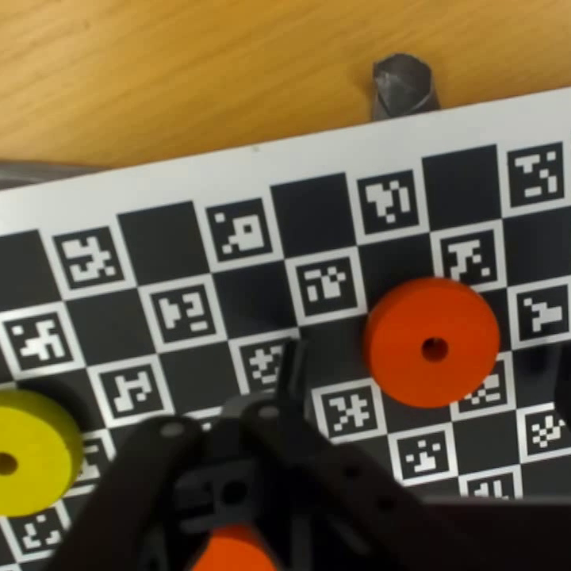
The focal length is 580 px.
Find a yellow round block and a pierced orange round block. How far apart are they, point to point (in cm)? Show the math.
Yellow round block: at (15, 428), depth ≈ 15.5 cm
Pierced orange round block: at (406, 333), depth ≈ 15.5 cm
Difference in the image plane ≈ 10.7 cm
Depth difference = 15.5 − 15.5 = 0.0 cm
Total distance = √(difference in the image plane² + depth difference²) = √(10.7² + 0.0²) = 10.7 cm
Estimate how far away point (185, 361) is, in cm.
16.3
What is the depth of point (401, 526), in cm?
8.1
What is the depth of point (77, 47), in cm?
15.7
